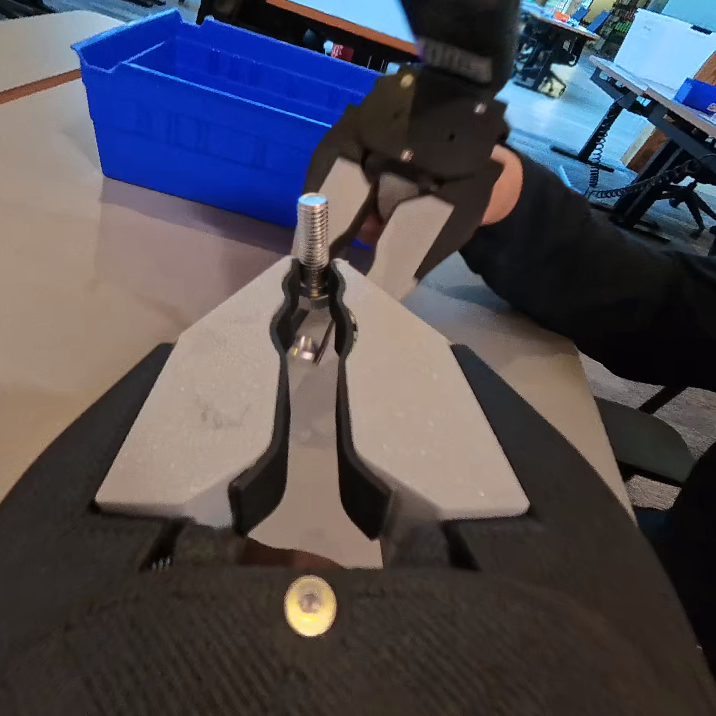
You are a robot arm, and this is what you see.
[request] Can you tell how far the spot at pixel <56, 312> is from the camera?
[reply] Approximately 24.3cm.
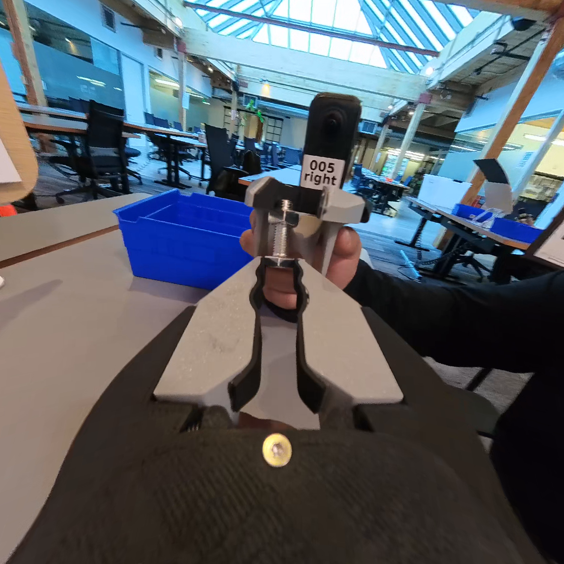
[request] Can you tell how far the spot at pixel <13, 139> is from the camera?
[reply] Approximately 26.8cm.
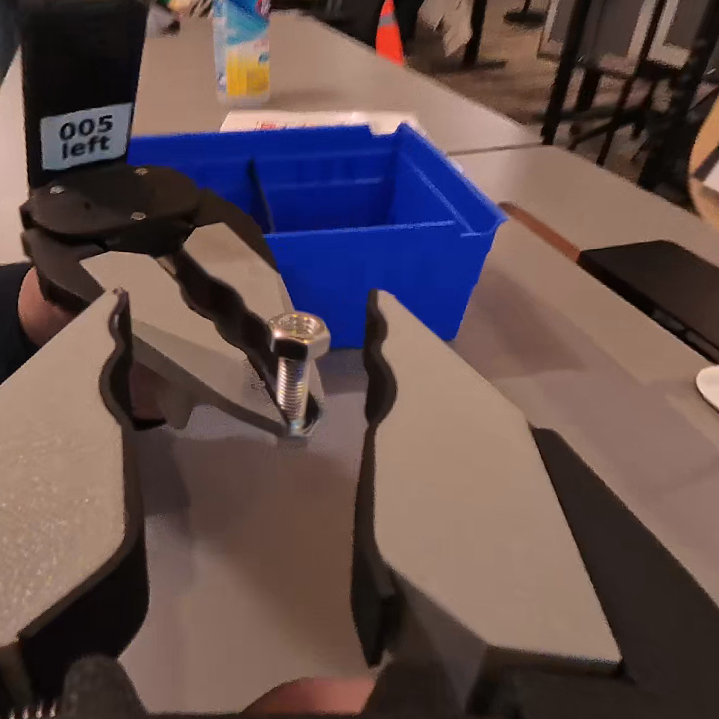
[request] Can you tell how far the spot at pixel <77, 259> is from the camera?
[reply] Approximately 21.2cm.
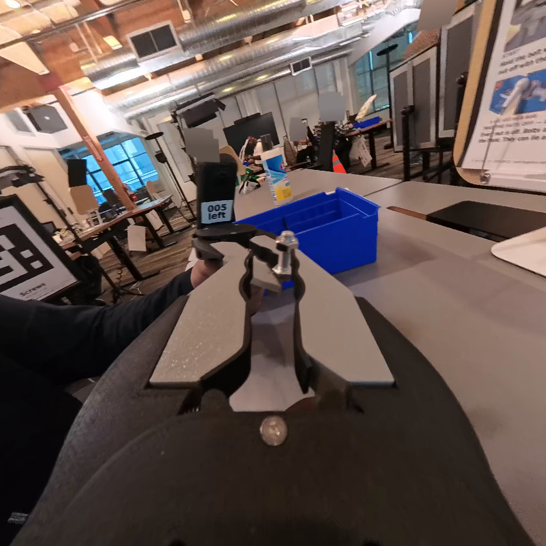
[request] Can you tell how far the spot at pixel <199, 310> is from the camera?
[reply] Approximately 8.7cm.
